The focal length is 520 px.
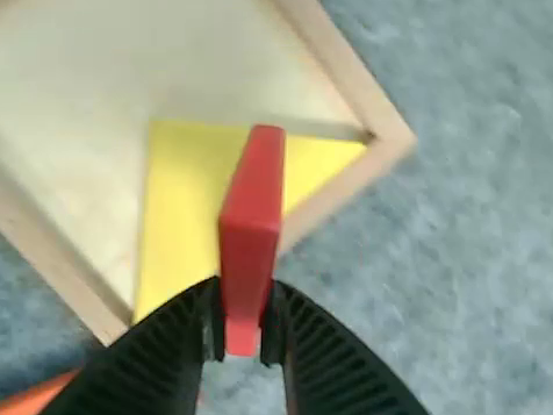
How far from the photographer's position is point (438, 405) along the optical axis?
0.641 feet

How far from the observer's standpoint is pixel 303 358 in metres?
0.102

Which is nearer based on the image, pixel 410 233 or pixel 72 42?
pixel 72 42

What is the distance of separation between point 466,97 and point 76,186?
135 mm

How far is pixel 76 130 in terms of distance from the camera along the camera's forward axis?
0.542 ft

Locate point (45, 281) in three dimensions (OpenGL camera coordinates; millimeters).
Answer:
(-75, -24, -171)

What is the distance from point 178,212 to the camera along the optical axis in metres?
0.163

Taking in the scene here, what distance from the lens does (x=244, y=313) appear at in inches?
4.52

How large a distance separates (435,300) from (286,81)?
0.308ft

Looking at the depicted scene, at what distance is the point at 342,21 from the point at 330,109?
0.029m

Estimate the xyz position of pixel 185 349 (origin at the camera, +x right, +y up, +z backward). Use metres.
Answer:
(-0.017, -0.027, -0.100)

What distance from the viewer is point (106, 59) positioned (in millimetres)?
164

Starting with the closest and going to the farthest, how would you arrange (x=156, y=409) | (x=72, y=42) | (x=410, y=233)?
(x=156, y=409) < (x=72, y=42) < (x=410, y=233)

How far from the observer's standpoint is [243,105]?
17.1 centimetres

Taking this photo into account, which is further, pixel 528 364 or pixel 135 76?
pixel 528 364

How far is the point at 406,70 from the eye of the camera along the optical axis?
7.03 inches

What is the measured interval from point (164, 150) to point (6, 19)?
0.062m

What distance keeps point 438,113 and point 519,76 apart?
0.106ft

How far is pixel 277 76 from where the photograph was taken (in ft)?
0.562

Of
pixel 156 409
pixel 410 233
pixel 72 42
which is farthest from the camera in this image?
pixel 410 233

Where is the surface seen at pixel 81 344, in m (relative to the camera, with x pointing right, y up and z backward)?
(-0.064, -0.045, -0.175)

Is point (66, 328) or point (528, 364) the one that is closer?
point (66, 328)

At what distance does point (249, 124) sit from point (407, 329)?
0.092m
